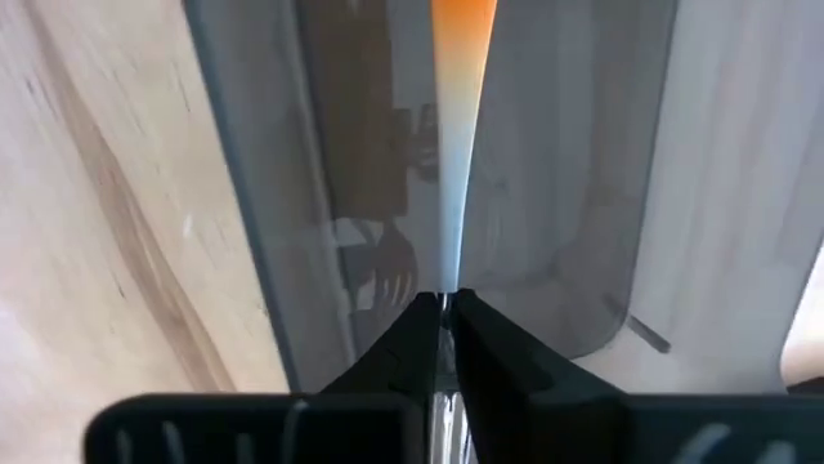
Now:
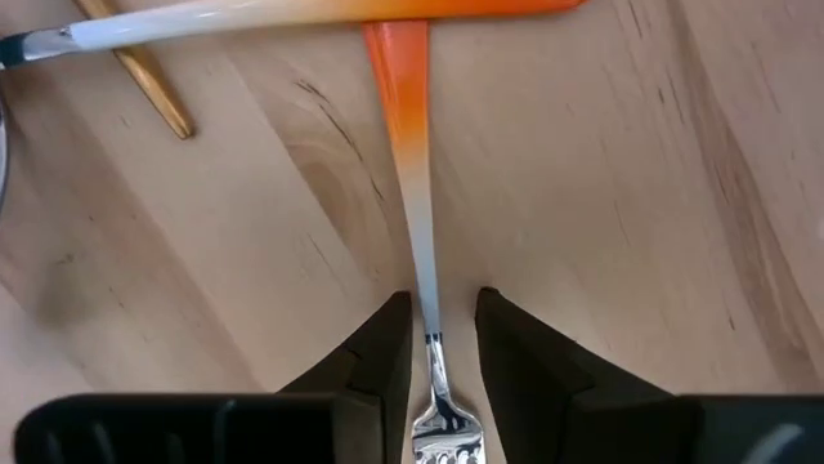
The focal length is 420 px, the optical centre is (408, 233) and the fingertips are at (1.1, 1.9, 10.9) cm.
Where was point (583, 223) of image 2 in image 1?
out of view
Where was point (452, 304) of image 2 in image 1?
out of view
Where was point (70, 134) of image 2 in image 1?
out of view
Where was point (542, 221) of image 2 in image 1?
out of view
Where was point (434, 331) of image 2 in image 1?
out of view
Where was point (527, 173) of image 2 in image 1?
out of view
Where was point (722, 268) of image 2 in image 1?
[109, 246]
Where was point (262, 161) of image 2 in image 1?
out of view
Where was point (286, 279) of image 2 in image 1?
out of view
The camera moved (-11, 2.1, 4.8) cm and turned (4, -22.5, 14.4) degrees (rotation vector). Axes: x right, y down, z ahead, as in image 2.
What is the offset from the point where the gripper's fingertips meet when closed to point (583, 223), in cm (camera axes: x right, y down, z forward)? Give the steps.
In image 1: out of view, so can't triangulate
Estimated depth ≈ 10.1 cm
Right of the camera = (x - centre x) × depth / focal length = (583 - 408) × 10.1 / 420 = 4.2 cm
Down from the camera = (y - centre y) × depth / focal length = (223 - 233) × 10.1 / 420 = -0.2 cm
From the fingertips = (right, down, depth) - fingertips = (4.2, -0.2, 10.1) - (1.1, 1.9, 10.9) = (3.1, -2.1, -0.8) cm
Between the fingers? no
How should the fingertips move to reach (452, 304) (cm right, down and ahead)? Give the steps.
In image 1: out of view, so can't triangulate
Estimated depth ≈ 11.0 cm
Right of the camera = (x - centre x) × depth / focal length = (452 - 408) × 11.0 / 420 = 1.2 cm
Down from the camera = (y - centre y) × depth / focal length = (304 - 233) × 11.0 / 420 = 1.9 cm
From the fingertips = (right, down, depth) - fingertips = (1.2, 1.9, 11.0) - (1.1, 1.9, 10.9) = (0.1, 0.0, 0.1) cm
Between the fingers? yes
